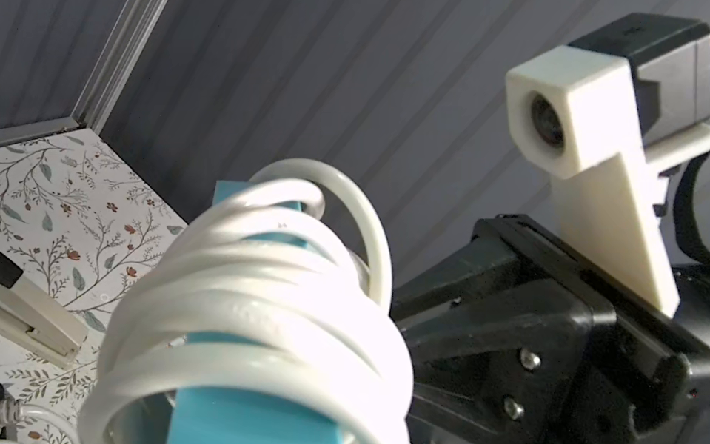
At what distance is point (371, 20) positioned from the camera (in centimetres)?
64.5

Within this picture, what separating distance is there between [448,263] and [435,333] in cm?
3.4

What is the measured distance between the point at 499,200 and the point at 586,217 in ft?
1.617

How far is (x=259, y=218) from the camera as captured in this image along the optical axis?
0.122 meters

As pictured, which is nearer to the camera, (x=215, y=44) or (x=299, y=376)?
(x=299, y=376)

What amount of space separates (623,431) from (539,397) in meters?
0.024

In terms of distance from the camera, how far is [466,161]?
26.56 inches

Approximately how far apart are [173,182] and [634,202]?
69.4 centimetres

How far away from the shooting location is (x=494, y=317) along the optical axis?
182mm

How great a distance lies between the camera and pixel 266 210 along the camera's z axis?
4.92 inches

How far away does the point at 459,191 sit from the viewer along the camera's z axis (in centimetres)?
68.6

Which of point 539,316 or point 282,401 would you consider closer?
point 282,401

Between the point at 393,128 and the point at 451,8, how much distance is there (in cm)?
14.6

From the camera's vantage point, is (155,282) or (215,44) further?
(215,44)

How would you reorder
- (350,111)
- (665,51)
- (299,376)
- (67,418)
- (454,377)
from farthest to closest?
(350,111) → (67,418) → (454,377) → (665,51) → (299,376)

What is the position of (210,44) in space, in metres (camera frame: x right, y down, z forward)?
(-0.208, -0.238, 0.686)

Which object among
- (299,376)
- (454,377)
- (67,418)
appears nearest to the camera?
(299,376)

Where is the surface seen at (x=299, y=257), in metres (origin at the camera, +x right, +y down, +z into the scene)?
(-0.012, 0.007, 0.106)

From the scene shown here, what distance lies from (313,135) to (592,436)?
0.558 meters

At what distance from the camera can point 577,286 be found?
0.624ft

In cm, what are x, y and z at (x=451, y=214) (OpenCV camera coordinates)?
(11.9, -0.9, 69.6)

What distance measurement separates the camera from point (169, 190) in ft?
2.492

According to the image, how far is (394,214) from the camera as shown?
70.8 centimetres
